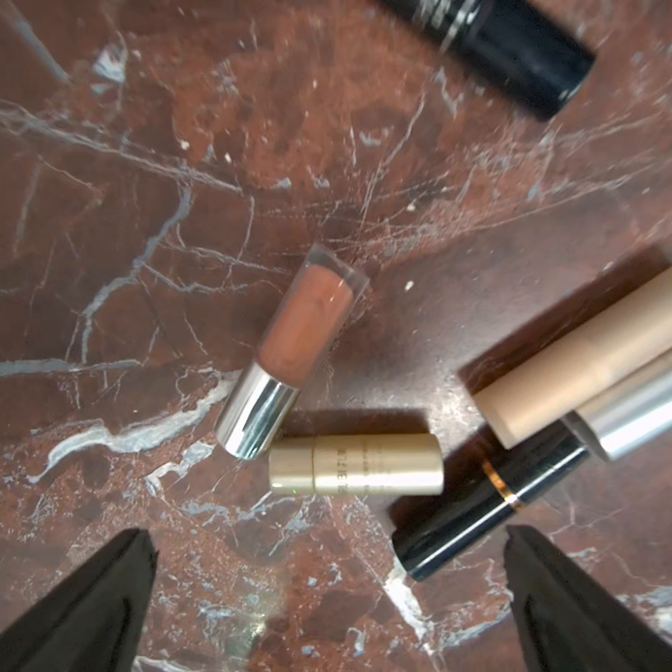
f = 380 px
how far do the fingers have to go forward to get to the beige tube seen at (662, 313)
Use mm. No need to be exact. -> The beige tube seen at (662, 313) is 48 mm ahead.
The beige tube seen at (662, 313): lateral and vertical shift needed to align the TCP? Use mm. No need to be exact. -> Move 108 mm to the right and 39 mm up to align with the beige tube seen at (662, 313).
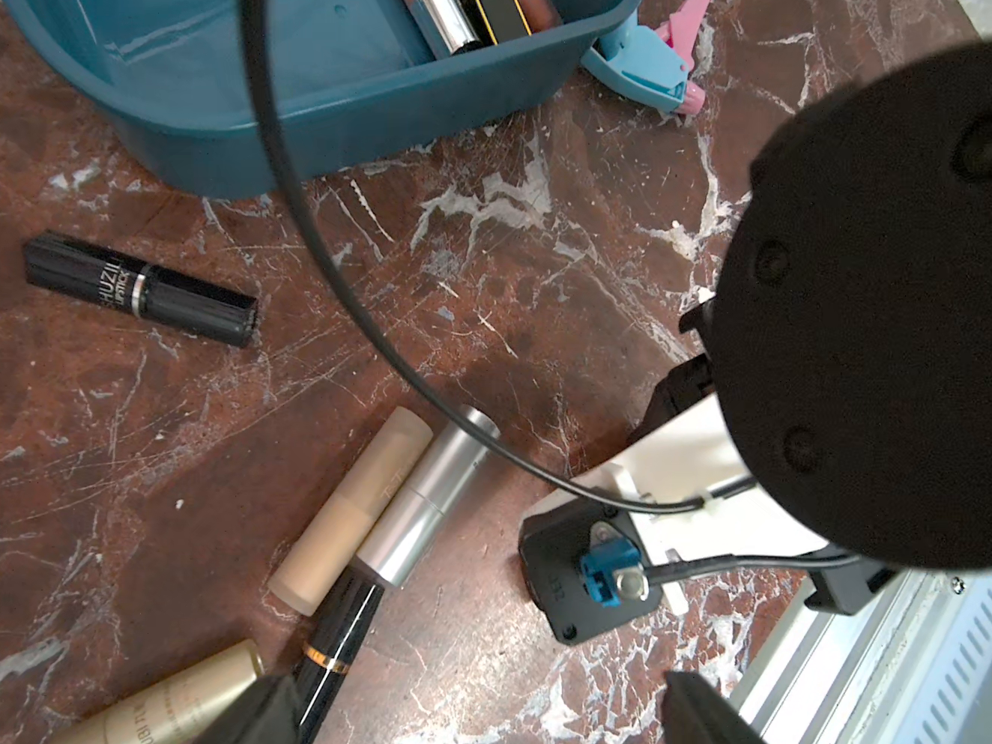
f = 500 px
how far do the fingers have to go forward to get to the silver tube seen at (402, 534)
Use mm. No need to be exact. -> The silver tube seen at (402, 534) is 95 mm ahead.
